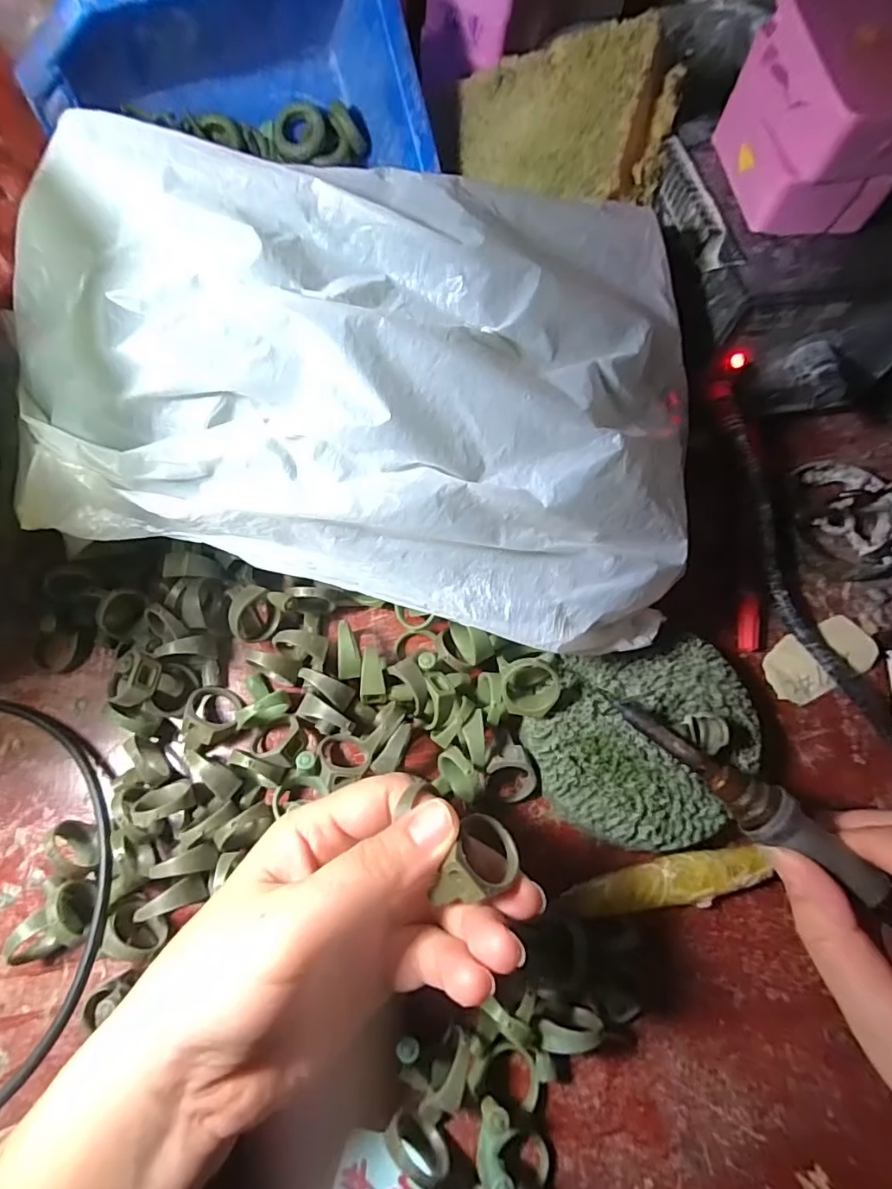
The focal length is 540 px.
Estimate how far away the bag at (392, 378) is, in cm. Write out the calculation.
Endpoints: (15, 327), (683, 443)
True size ≈ 26.3 cm
Apparent size = √((683 − 15)² + (443 − 327)²) = 678 px
Distance = focal length × true size ÷ apparent size = 540 × 26.3 ÷ 678 = 20.9 cm
